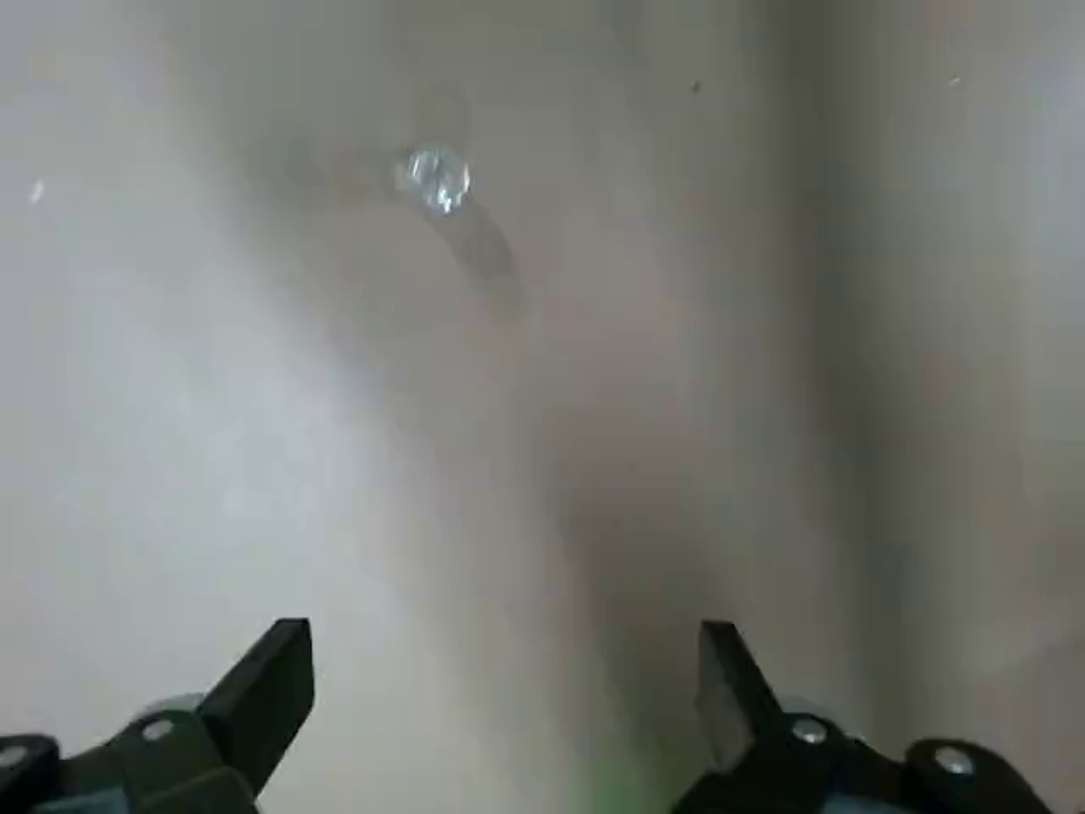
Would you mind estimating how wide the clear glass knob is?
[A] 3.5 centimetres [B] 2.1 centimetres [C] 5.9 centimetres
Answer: [A] 3.5 centimetres
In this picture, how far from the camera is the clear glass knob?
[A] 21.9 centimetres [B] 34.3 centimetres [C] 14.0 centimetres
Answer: [B] 34.3 centimetres
